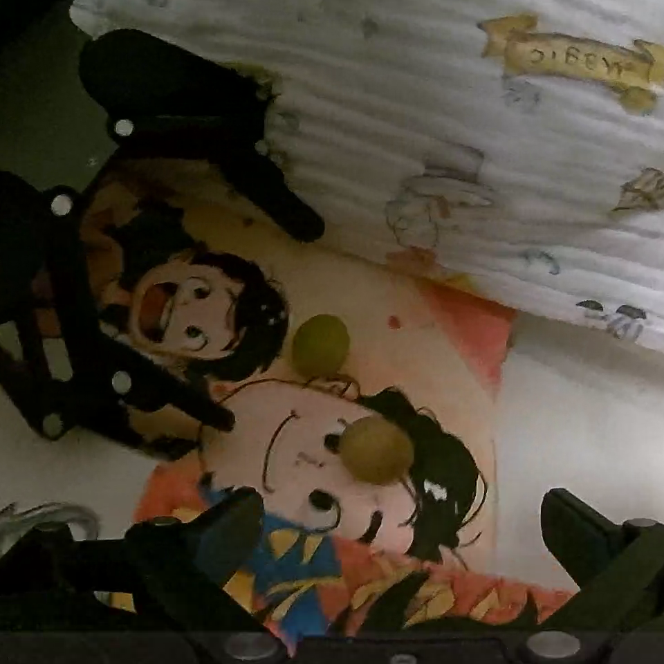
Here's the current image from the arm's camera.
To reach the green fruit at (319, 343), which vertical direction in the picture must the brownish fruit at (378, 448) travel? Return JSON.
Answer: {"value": "up"}
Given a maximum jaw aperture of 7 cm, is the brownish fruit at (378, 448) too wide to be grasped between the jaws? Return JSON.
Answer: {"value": false}
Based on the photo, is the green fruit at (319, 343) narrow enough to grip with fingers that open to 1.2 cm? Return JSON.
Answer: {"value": false}
